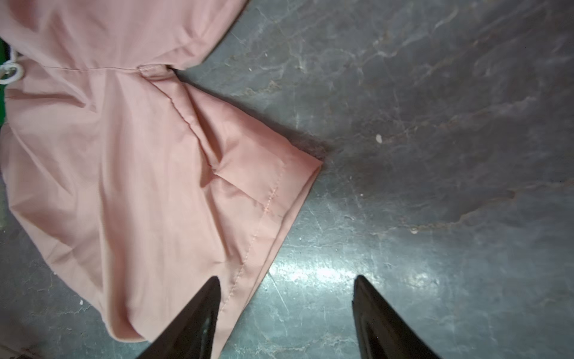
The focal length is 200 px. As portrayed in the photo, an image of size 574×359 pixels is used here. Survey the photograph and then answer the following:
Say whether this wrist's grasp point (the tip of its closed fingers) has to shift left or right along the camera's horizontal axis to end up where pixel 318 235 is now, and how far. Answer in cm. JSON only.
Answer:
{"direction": "right", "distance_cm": 3.0}

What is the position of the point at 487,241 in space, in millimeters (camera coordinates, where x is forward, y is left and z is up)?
(126, -128, -40)

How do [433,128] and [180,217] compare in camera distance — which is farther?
[180,217]

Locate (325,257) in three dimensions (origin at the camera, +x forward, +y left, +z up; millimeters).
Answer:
(164, -34, -63)

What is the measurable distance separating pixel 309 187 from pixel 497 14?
150mm

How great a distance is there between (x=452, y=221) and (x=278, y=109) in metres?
0.146

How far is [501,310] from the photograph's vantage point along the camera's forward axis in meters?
0.126

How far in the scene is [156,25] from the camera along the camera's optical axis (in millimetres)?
188

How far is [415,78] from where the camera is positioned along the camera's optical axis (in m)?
0.135

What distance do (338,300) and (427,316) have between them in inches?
2.38

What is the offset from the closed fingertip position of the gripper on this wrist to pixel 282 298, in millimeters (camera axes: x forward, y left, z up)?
(86, 0, -54)

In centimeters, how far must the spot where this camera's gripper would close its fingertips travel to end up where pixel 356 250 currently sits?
8.3

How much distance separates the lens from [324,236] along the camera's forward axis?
0.164m

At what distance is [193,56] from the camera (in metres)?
0.188

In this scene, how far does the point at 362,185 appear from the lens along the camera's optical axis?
5.95 inches

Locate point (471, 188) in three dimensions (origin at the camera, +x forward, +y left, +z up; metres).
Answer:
(0.128, -0.119, -0.009)

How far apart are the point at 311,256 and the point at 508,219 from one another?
129 millimetres

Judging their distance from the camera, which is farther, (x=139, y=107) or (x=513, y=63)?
(x=139, y=107)

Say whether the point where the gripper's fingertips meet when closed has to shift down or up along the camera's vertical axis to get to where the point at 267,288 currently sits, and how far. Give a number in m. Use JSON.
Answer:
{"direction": "down", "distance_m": 0.048}

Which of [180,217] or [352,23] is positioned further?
[180,217]

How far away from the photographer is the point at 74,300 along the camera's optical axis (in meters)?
0.314

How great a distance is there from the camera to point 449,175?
132mm

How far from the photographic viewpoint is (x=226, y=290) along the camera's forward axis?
18.4cm

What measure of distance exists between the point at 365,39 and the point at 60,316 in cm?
56.0

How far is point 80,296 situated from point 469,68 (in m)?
0.521
